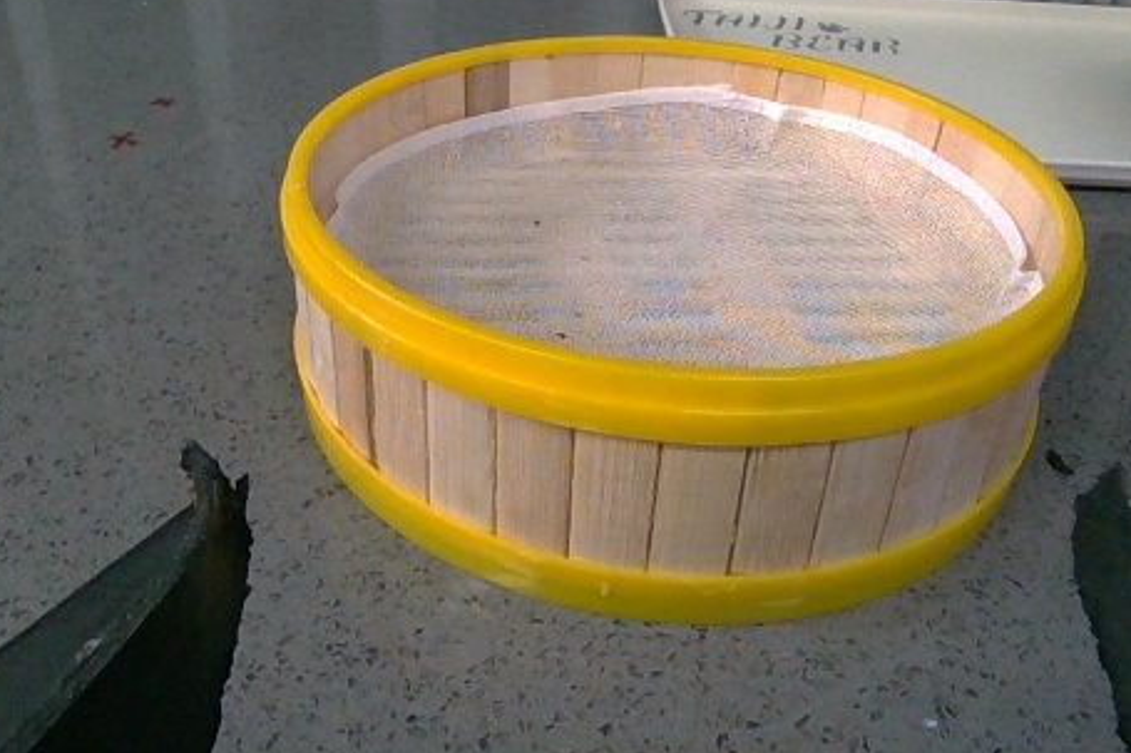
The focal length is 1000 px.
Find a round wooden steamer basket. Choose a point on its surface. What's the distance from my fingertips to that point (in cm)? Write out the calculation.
Where the fingertips would meet: pixel (649, 524), depth: about 10.2 cm
Round wooden steamer basket: pixel (582, 480), depth: about 20.4 cm
Ahead = object depth - fingertip depth = 20.4 - 10.2 = 10.2 cm
Right of the fingertips: about -0.5 cm
Down from the fingertips: about 1.3 cm
Distance = sqrt(ahead^2 + right^2 + down^2) = sqrt(10.2^2 + (-0.5)^2 + 1.3^2) = 10.3 cm
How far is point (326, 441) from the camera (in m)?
0.257
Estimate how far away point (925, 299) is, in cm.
29.3
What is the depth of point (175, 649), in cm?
8.3
